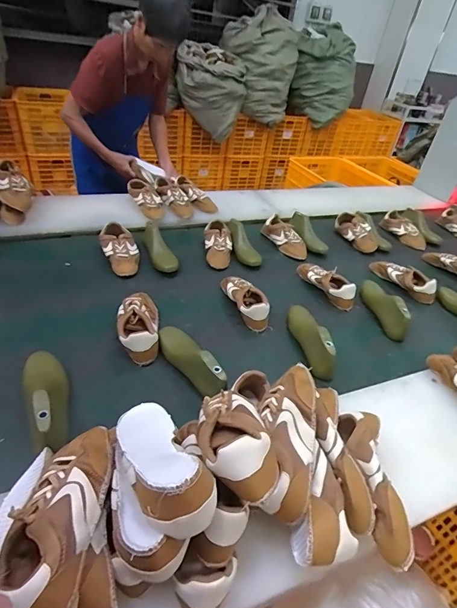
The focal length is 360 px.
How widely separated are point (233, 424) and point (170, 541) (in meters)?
0.151

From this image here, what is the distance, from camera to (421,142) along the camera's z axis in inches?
95.98

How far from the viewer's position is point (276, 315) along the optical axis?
981 millimetres

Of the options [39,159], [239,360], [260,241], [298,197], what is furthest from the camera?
[39,159]

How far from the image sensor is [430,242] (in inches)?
59.19

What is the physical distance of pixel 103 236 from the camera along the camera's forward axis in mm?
1087

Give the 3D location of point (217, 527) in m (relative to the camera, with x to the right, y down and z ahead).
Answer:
(-0.012, 0.255, 0.412)

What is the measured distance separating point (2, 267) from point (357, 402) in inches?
37.44

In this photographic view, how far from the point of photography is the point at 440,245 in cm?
149.8

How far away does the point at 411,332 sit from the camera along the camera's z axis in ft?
3.373

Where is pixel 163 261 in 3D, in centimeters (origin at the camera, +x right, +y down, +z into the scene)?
(-19.0, -12.5, 105.9)

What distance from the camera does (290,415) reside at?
0.546 m

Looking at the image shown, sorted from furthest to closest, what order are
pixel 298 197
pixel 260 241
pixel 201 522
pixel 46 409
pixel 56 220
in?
1. pixel 298 197
2. pixel 260 241
3. pixel 56 220
4. pixel 46 409
5. pixel 201 522

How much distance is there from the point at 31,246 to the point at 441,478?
3.819 feet

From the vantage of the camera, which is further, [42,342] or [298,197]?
[298,197]

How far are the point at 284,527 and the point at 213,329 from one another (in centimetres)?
49.9

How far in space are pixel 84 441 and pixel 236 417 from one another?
0.210m

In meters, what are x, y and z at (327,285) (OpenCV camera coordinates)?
(0.291, -0.056, 1.061)

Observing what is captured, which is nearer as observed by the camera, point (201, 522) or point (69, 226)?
point (201, 522)

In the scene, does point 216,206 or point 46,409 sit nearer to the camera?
point 46,409

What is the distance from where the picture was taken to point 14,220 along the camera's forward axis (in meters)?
1.083

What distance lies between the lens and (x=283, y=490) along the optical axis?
0.471m

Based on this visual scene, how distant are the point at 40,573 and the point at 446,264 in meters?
1.410
